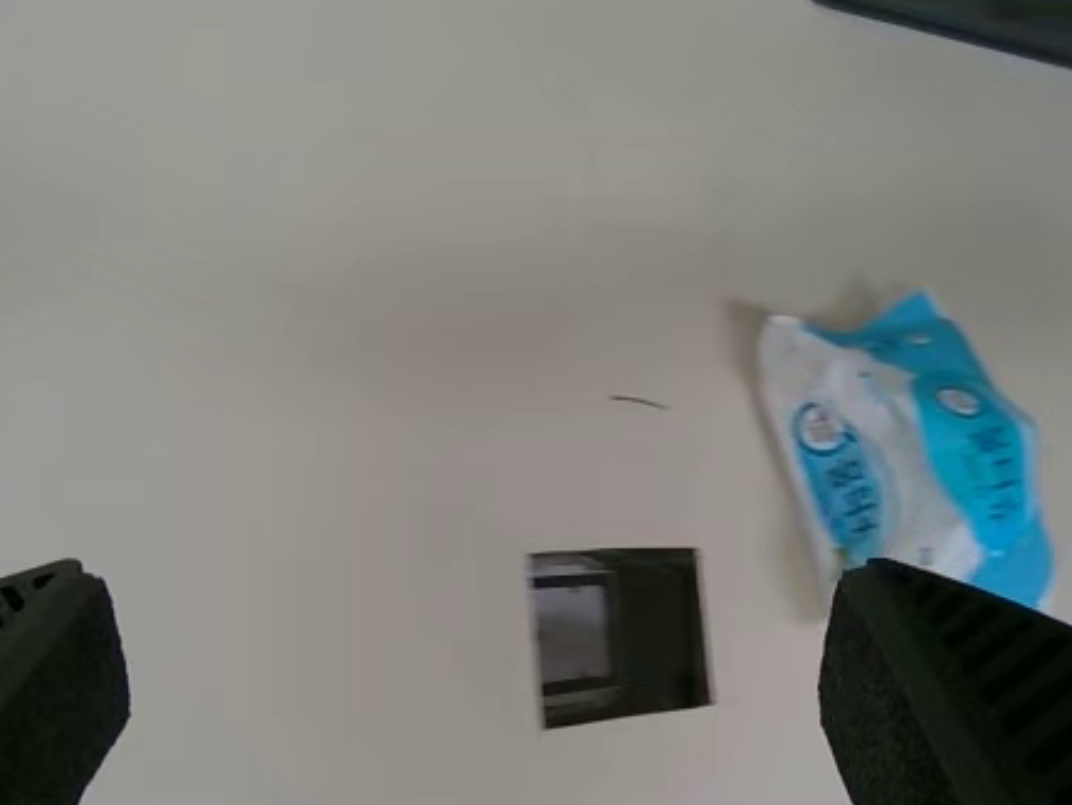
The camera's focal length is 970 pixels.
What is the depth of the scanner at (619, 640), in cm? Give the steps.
Actual size: about 6.2 cm
Edge pixels: (611, 548), (626, 718)
Apparent size = sqrt((626 - 611)^2 + (718 - 548)^2) = 171 px
Depth = focal length * actual size / apparent size = 970 * 6.2 / 171 = 35.2 cm
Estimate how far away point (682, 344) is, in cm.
38.4
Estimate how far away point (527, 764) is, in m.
0.329
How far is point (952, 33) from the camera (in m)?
0.479
